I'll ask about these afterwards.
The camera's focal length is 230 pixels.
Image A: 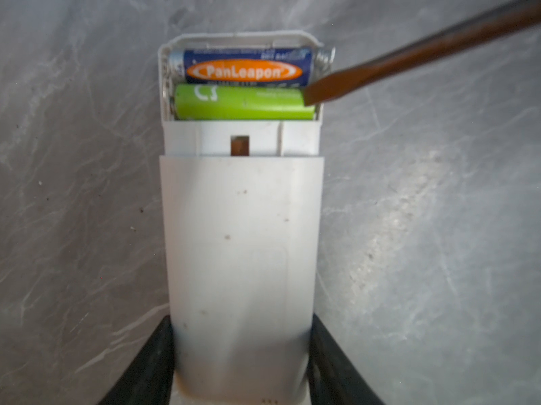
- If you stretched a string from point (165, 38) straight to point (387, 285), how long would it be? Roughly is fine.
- 12 centimetres.
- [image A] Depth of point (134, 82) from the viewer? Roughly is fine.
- 9 centimetres.
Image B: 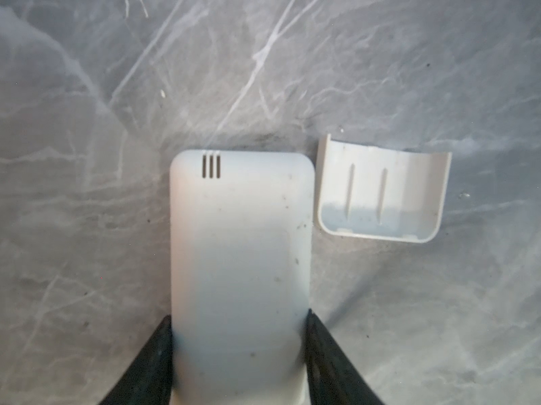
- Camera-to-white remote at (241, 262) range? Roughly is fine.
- 8 centimetres.
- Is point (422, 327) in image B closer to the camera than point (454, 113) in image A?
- No.
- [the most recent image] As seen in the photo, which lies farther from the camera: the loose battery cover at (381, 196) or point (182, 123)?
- The loose battery cover at (381, 196).
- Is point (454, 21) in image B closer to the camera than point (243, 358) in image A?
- No.
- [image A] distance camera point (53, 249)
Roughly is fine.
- 10 centimetres.
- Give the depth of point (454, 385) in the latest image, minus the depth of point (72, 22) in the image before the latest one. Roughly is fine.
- 5 centimetres.
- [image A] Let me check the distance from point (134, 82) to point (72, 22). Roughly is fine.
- 3 centimetres.
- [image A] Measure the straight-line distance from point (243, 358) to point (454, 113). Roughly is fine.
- 11 centimetres.
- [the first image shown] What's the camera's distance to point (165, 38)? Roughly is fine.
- 8 centimetres.
